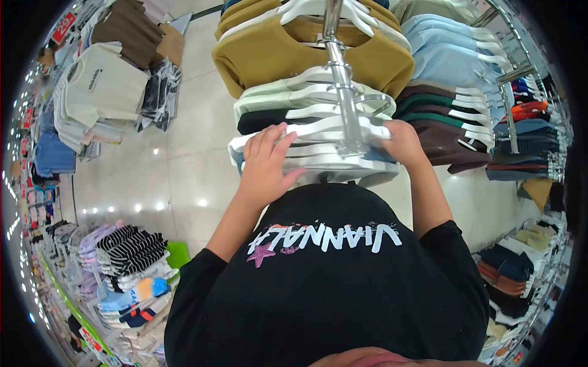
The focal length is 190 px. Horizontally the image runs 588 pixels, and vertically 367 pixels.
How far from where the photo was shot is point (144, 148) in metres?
1.552

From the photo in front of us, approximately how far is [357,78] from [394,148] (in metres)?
0.213

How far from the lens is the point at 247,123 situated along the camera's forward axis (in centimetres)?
50.1

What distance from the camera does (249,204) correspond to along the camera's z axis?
35.8cm

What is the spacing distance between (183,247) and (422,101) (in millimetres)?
2171

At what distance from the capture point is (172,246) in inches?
66.01

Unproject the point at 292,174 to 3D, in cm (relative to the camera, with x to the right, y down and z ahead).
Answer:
(0.2, -3.0, 37.5)

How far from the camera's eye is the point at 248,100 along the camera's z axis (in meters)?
0.442

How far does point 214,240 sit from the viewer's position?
355 mm

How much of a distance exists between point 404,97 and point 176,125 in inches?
74.94

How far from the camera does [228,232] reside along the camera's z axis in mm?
354

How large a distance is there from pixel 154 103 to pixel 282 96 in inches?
61.39

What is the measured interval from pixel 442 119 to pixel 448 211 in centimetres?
32.0

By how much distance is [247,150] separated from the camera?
0.354 m

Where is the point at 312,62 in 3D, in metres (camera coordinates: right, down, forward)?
(0.049, -0.298, 0.369)

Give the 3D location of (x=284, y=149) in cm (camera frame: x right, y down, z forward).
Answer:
(-1.2, -6.9, 32.7)

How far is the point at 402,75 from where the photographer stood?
1.134ft
